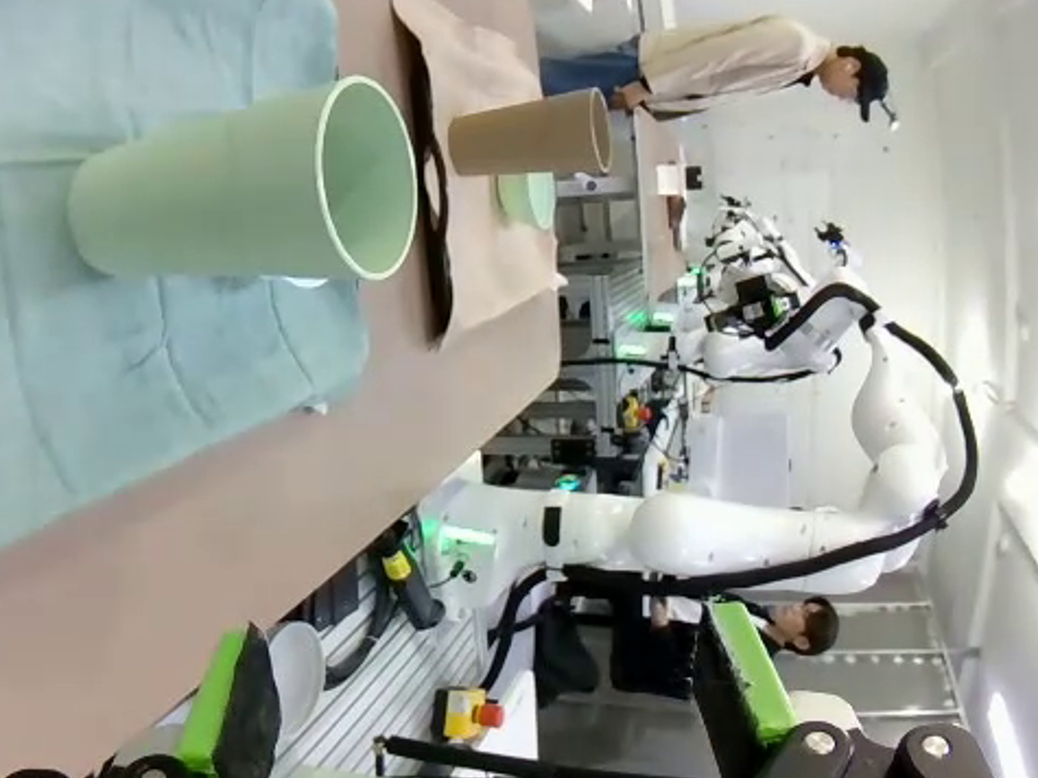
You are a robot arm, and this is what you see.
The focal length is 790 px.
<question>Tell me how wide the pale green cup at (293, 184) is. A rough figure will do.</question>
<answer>0.07 m</answer>
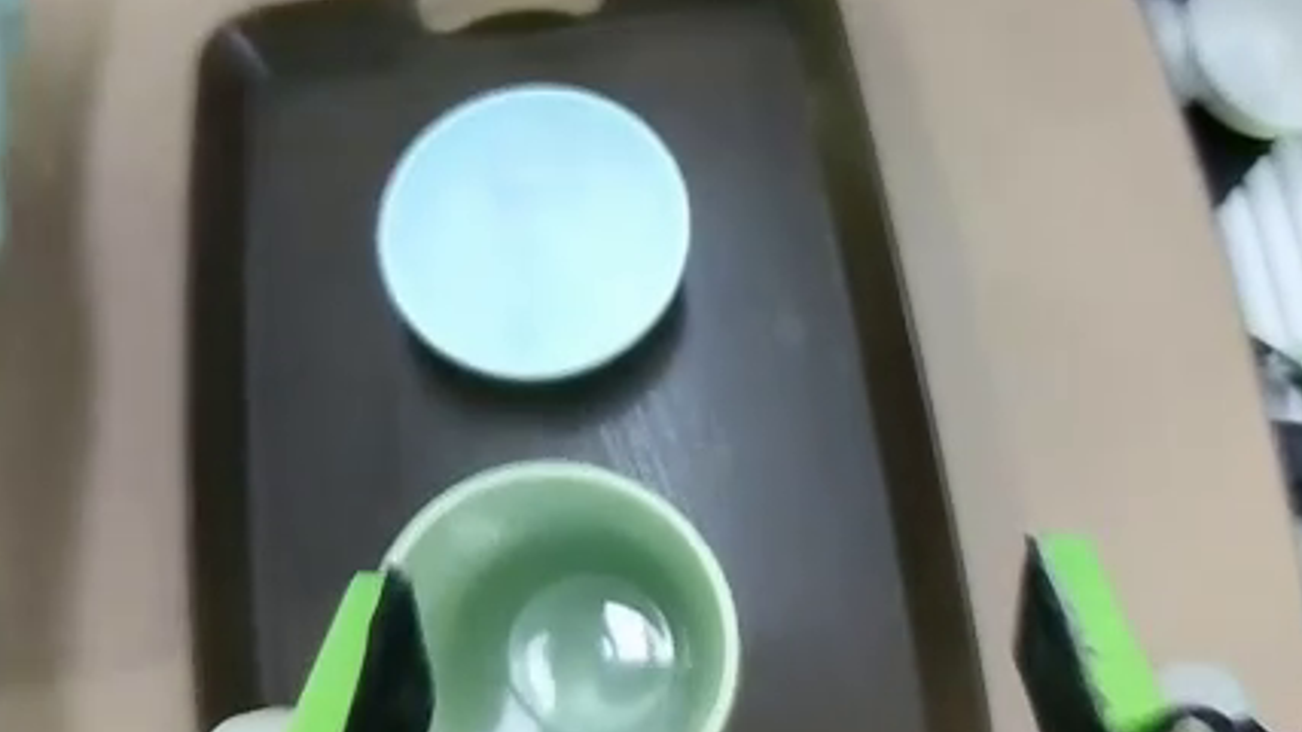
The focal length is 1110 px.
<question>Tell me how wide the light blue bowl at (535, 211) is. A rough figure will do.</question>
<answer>0.11 m</answer>
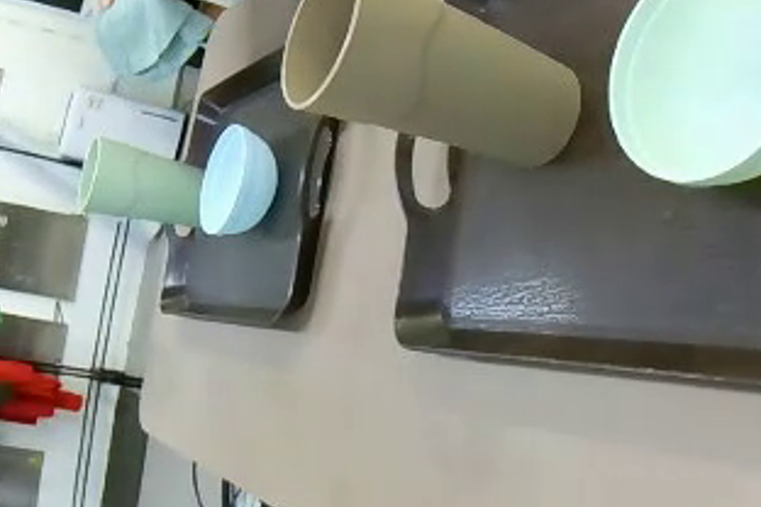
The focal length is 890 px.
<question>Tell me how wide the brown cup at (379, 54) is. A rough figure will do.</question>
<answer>0.07 m</answer>
